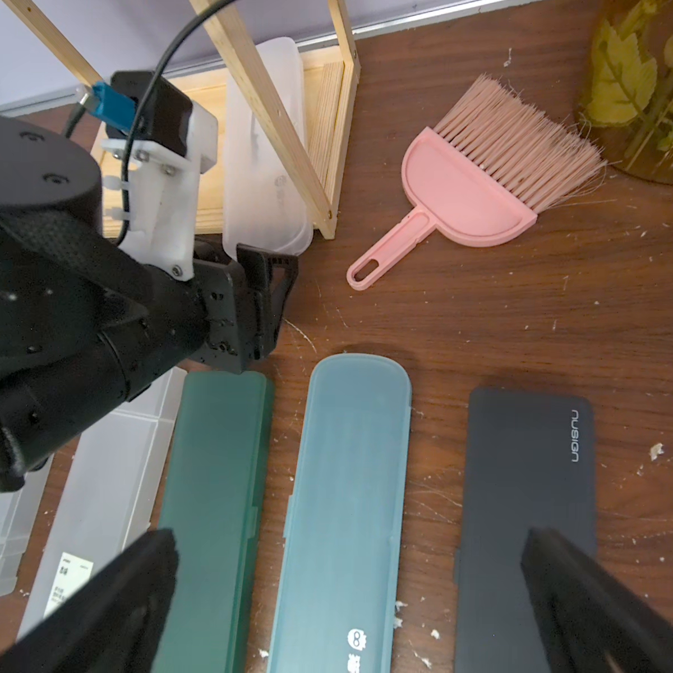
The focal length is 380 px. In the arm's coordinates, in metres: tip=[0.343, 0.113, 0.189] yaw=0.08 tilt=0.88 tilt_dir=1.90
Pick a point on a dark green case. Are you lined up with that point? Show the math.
Dark green case: at (214, 489)
Where the gripper would land if lowered straight down: (408, 522)
Offset right in the picture ~ -0.136 m
Offset up in the picture ~ 0.018 m
Picture right, in the arm's axes = (cos(yaw), sin(yaw)) = (cos(0.08), sin(0.08)) = (0.997, 0.080)
Picture up, in the arm's axes = (-sin(yaw), cos(yaw)) = (-0.080, 0.997)
Move = offset right * picture right + offset up * picture up = -0.136 * (0.997, 0.080) + 0.018 * (-0.080, 0.997) = (-0.137, 0.007) m
Goal = tip + move = (0.343, 0.113) + (-0.137, 0.007) = (0.206, 0.120) m
Distance to move = sqrt((-0.137)**2 + 0.007**2) = 0.137 m
Lined up (within 0.02 m)? 0.137 >= 0.02, so no
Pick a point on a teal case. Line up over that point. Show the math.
Teal case: at (345, 506)
Where the gripper would land if lowered straight down: (408, 522)
Offset right in the picture ~ -0.039 m
Offset up in the picture ~ 0.008 m
Picture right, in the arm's axes = (cos(yaw), sin(yaw)) = (cos(0.08), sin(0.08)) = (0.997, 0.080)
Picture up, in the arm's axes = (-sin(yaw), cos(yaw)) = (-0.080, 0.997)
Move = offset right * picture right + offset up * picture up = -0.039 * (0.997, 0.080) + 0.008 * (-0.080, 0.997) = (-0.040, 0.005) m
Goal = tip + move = (0.343, 0.113) + (-0.040, 0.005) = (0.303, 0.118) m
Distance to move = sqrt((-0.040)**2 + 0.005**2) = 0.040 m
Lined up before moving (within 0.02 m)? 0.040 >= 0.02, so no
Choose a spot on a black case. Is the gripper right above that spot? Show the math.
Black case: at (528, 475)
Where the gripper would land if lowered straight down: (408, 522)
Offset right in the picture ~ 0.073 m
Offset up in the picture ~ 0.026 m
Picture right, in the arm's axes = (cos(yaw), sin(yaw)) = (cos(0.08), sin(0.08)) = (0.997, 0.080)
Picture up, in the arm's axes = (-sin(yaw), cos(yaw)) = (-0.080, 0.997)
Move = offset right * picture right + offset up * picture up = 0.073 * (0.997, 0.080) + 0.026 * (-0.080, 0.997) = (0.071, 0.032) m
Goal = tip + move = (0.343, 0.113) + (0.071, 0.032) = (0.414, 0.145) m
Distance to move = sqrt(0.071**2 + 0.032**2) = 0.078 m
Lined up (within 0.02 m)? 0.078 >= 0.02, so no
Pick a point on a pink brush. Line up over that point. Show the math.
Pink brush: at (487, 169)
Where the gripper would land if lowered straight down: (408, 522)
Offset right in the picture ~ 0.082 m
Offset up in the picture ~ 0.248 m
Picture right, in the arm's axes = (cos(yaw), sin(yaw)) = (cos(0.08), sin(0.08)) = (0.997, 0.080)
Picture up, in the arm's axes = (-sin(yaw), cos(yaw)) = (-0.080, 0.997)
Move = offset right * picture right + offset up * picture up = 0.082 * (0.997, 0.080) + 0.248 * (-0.080, 0.997) = (0.062, 0.254) m
Goal = tip + move = (0.343, 0.113) + (0.062, 0.254) = (0.405, 0.367) m
Distance to move = sqrt(0.062**2 + 0.254**2) = 0.261 m
Lined up before moving (within 0.02 m)? 0.261 >= 0.02, so no
